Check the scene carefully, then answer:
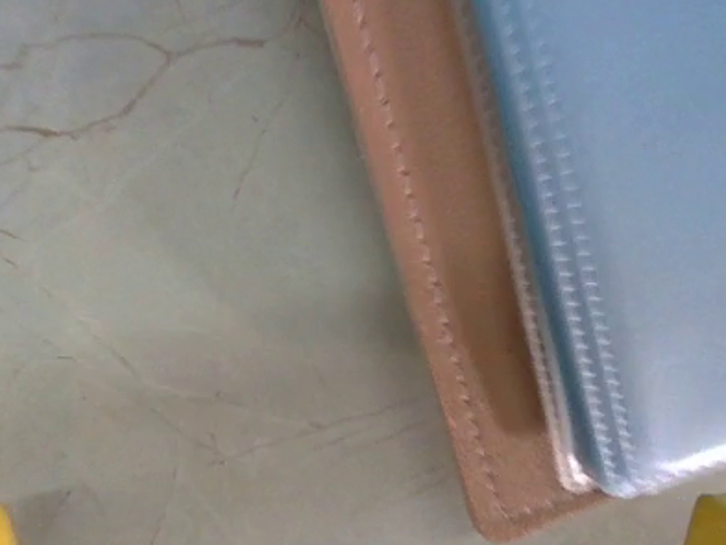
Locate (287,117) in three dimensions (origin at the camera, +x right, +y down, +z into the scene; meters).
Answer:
(-0.010, -0.020, 0.092)

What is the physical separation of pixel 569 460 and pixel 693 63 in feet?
0.163

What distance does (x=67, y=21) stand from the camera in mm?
86

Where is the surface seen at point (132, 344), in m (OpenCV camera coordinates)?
(-0.032, 0.010, 0.100)

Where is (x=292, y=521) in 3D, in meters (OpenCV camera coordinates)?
(-0.011, 0.038, 0.112)

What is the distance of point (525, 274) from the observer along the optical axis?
8.4 cm

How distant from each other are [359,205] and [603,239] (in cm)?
3.3

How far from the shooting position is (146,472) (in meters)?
0.106

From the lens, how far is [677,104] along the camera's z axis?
2.98 inches

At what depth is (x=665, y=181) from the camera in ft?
0.254

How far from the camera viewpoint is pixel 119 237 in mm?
95

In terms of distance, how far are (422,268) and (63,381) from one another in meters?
0.053

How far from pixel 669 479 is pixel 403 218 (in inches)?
1.81

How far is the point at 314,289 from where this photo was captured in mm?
100

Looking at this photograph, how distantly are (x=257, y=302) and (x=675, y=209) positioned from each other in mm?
54

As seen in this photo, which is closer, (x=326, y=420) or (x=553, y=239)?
(x=553, y=239)

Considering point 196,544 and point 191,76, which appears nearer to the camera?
point 191,76

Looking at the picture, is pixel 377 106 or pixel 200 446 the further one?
pixel 200 446

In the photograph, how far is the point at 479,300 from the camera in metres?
0.088

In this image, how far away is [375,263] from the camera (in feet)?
0.327
